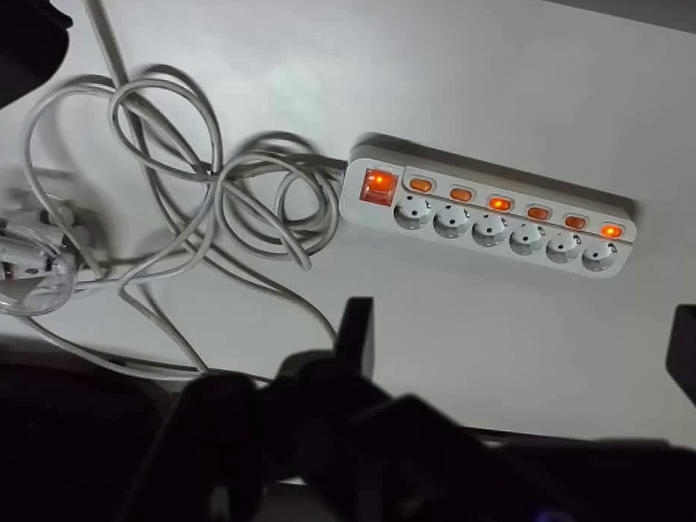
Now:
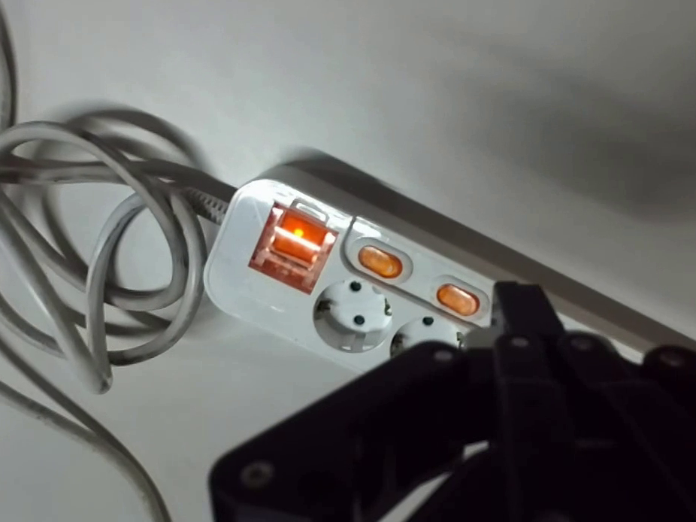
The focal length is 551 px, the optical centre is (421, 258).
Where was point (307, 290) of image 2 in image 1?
[389, 204]
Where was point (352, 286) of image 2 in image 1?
[408, 197]
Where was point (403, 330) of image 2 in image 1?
[438, 213]
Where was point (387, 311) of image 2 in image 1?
[428, 206]
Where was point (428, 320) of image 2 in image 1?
[448, 207]
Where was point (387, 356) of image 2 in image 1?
[432, 228]
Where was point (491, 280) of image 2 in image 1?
[475, 182]
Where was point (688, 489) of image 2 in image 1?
on the gripper
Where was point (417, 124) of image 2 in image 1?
[424, 109]
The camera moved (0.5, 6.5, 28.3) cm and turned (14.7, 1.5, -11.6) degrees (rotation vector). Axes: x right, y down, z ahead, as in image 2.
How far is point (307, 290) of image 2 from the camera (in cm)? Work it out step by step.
Match in image 1: (389, 204)
Lens distortion: small
Corrected for the turn = (389, 204) rotated by (-14.7, -1.5, 11.6) degrees = (371, 338)
Parallax in x = 371 - 307 = 64 px
Pixels from centre = 371 - 421 = -50 px
Depth = (focal length * move right - pixels from centre * move ahead) / parallax = (551 * 0.5 - (-50) * 28.3) / 64 = (275.5 - (-1415)) / 64 = 1690.5 / 64 = 26.4 cm
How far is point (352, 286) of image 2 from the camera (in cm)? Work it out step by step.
Match in image 1: (408, 197)
Lens distortion: small
Corrected for the turn = (408, 197) rotated by (-14.7, -1.5, 11.6) degrees = (392, 335)
Parallax in y = 335 - 286 = 49 px
Pixels from centre = 335 - 258 = 77 px
Depth = (focal length * move down - pixels from centre * move ahead) / parallax = (551 * 6.5 - 77 * 28.3) / 49 = (3581.5 - 2179.1) / 49 = 1402.4 / 49 = 28.6 cm
